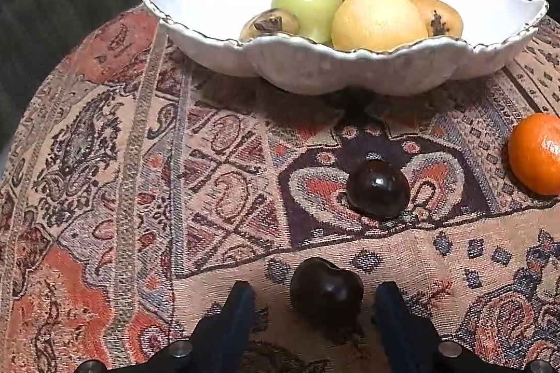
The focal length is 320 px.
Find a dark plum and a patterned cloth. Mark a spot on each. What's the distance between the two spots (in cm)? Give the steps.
Dark plum: at (326, 295), depth ≈ 10.9 cm
Patterned cloth: at (110, 177), depth ≈ 16.3 cm
Difference across the image ≈ 13.6 cm
Depth difference = 16.3 - 10.9 = 5.4 cm
Straight-line distance = sqrt(difference across the image^2 + depth difference^2) = sqrt(13.6^2 + 5.4^2) = 14.6 cm
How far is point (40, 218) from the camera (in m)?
0.151
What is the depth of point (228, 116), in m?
0.182
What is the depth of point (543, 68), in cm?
20.1
